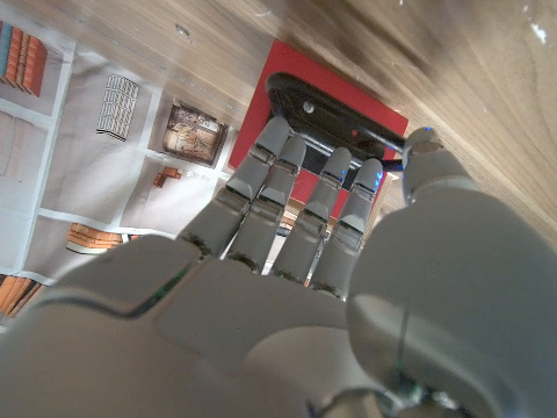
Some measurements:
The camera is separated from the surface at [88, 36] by 18.9 inches.
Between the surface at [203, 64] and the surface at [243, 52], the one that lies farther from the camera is the surface at [203, 64].
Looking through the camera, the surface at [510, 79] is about 4.4 inches away.
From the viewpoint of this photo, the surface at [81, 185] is 27.2 inches away.
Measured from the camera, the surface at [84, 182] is 27.2 inches away.
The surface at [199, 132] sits 28.6 inches from the camera.
